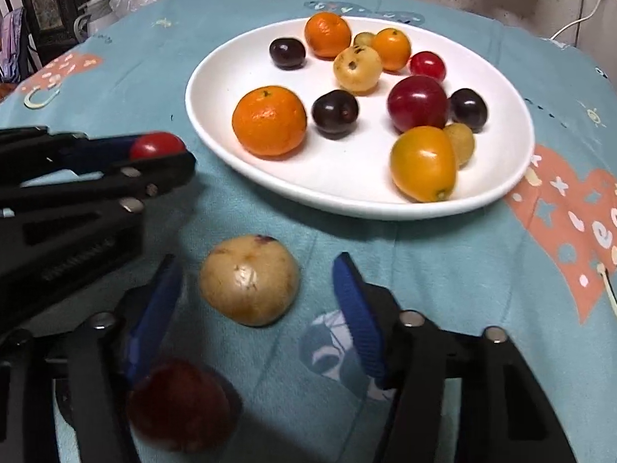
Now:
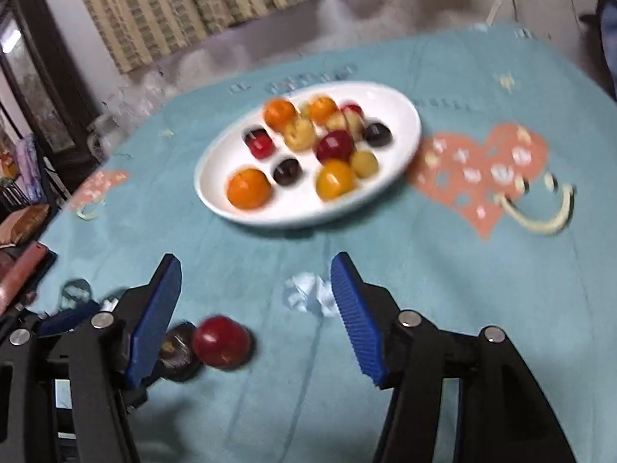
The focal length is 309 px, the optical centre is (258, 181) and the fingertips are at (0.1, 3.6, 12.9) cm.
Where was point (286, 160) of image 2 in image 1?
[341, 95]
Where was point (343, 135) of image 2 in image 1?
[435, 89]
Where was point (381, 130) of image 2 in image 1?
[476, 104]
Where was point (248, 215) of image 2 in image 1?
[261, 165]
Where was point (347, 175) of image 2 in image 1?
[448, 155]
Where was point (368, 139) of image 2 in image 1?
[458, 110]
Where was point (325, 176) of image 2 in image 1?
[415, 144]
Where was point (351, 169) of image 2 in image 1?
[451, 146]
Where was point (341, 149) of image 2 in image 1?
[430, 109]
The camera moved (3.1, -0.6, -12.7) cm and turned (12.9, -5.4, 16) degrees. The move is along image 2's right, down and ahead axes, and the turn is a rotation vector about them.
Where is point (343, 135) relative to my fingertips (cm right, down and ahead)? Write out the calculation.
Match in image 1: (435, 89)
Lens distortion: too large to triangulate
Estimated depth ~ 28.9 cm
Right of the camera ~ 8.3 cm
Down from the camera ~ -4.5 cm
Offset = (right, down, depth) - fingertips = (8.3, -4.5, 28.9) - (0.1, 3.6, 12.9) = (8.2, -8.1, 16.0) cm
Would the fingertips close on that exact spot? no
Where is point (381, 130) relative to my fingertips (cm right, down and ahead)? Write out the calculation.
Match in image 1: (476, 104)
Lens distortion: too large to triangulate
Estimated depth ~ 29.3 cm
Right of the camera ~ 12.5 cm
Down from the camera ~ -5.2 cm
Offset = (right, down, depth) - fingertips = (12.5, -5.2, 29.3) - (0.1, 3.6, 12.9) = (12.4, -8.8, 16.4) cm
Would the fingertips close on that exact spot? no
